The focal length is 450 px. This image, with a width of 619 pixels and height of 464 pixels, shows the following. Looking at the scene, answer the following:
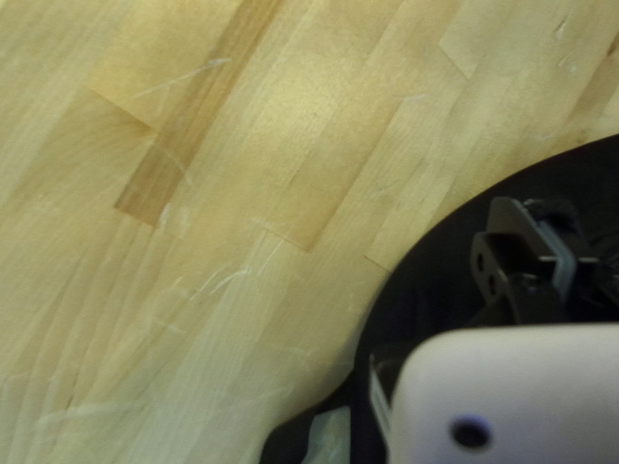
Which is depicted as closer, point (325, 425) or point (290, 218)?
point (290, 218)

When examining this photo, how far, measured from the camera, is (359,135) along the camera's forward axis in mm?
208

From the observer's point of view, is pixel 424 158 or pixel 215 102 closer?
pixel 215 102

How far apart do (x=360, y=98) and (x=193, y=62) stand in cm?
7.4

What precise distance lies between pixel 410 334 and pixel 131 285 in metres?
0.138

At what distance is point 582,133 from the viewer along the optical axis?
28.2 cm

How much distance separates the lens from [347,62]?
0.195 metres

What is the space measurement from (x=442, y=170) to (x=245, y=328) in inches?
5.10

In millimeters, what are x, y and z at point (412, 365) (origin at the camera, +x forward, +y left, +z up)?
(76, -17, -23)

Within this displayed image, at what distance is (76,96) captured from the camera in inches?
6.14

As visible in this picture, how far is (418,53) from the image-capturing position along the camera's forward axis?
21.0 centimetres

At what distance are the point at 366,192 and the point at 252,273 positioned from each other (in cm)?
6.7

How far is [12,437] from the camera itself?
0.586 ft

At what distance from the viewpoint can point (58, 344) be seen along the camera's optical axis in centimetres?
17.6

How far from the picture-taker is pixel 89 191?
16.6 centimetres

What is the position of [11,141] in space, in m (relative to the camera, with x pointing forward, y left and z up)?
(0.152, 0.095, 0.029)

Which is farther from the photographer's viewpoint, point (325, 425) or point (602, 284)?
point (325, 425)

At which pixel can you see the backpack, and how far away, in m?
(443, 275), 0.238 m
